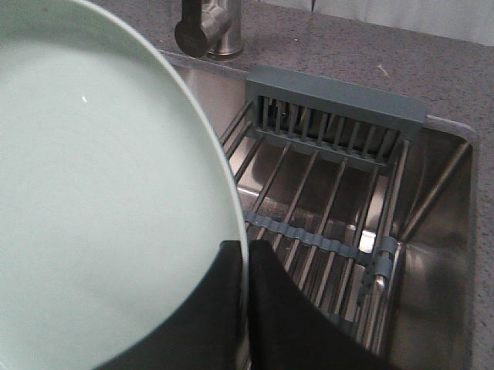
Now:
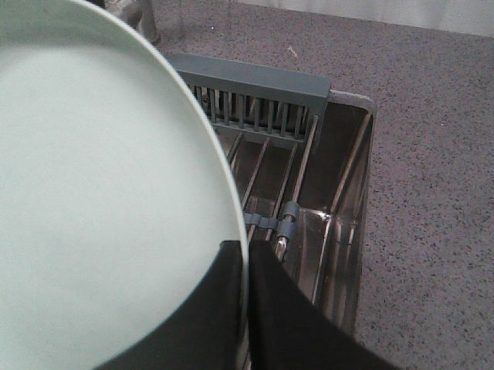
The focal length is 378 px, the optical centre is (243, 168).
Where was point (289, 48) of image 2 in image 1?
[379, 65]
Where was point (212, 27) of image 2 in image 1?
[296, 39]
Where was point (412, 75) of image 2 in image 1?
out of view
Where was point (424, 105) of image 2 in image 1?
out of view
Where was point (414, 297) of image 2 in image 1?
out of view
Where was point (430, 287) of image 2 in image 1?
out of view
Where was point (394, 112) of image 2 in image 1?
out of view
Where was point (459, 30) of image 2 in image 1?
out of view
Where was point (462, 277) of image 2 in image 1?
out of view
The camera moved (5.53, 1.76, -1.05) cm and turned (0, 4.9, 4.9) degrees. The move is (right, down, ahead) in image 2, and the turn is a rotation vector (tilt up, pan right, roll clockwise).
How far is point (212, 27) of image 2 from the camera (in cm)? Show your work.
In image 1: (296, 39)
Lens distortion: small
Corrected for the turn = (296, 39) rotated by (0, -4.9, -4.9) degrees = (252, 37)
Disparity in x = 252 - 212 = 40 px
Pixels from centre = 252 - 243 = 9 px
Depth = (focal length · move right - pixels from centre · move ahead) / disparity = (378 · 5.53 - 9 · (-1.05)) / 40 = (2090.34 - (-9.45)) / 40 = 2099.79 / 40 = 52.5 cm
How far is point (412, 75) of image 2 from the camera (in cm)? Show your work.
In image 1: out of view, so can't triangulate
Depth by eye ≈ 44.7 cm
